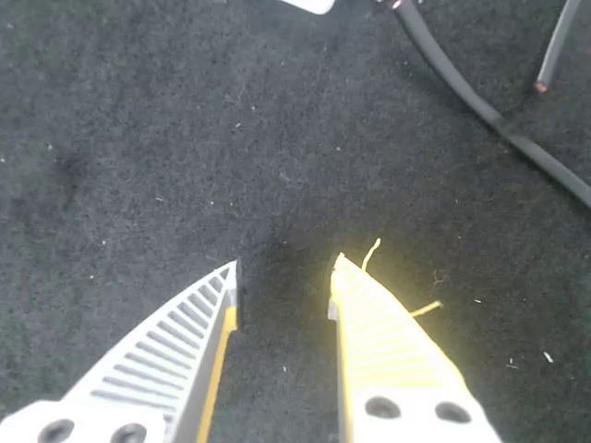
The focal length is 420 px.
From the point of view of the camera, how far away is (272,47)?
129 mm

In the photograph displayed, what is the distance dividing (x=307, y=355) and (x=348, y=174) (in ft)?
0.208

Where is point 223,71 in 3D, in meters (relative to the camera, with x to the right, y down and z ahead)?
(-0.019, -0.044, 0.129)

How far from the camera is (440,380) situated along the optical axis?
79 millimetres

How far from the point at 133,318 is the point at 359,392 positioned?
93 millimetres

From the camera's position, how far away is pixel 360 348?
0.088 m

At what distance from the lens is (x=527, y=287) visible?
0.142 metres

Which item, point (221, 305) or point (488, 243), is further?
point (488, 243)

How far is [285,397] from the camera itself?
147 mm

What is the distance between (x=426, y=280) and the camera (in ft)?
0.462

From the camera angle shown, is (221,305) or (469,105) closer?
(221,305)

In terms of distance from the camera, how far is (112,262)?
0.138 meters

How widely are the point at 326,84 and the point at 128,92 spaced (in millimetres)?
61

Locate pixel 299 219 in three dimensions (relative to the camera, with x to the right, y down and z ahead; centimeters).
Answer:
(0.5, 0.1, 13.7)

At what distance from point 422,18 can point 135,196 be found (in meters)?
0.105

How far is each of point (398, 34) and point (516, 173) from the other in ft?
0.192

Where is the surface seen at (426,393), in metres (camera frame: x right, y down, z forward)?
(0.025, 0.032, 0.075)

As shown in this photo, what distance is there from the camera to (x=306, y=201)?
0.446ft

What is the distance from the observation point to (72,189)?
0.135m

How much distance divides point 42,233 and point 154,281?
0.127 feet
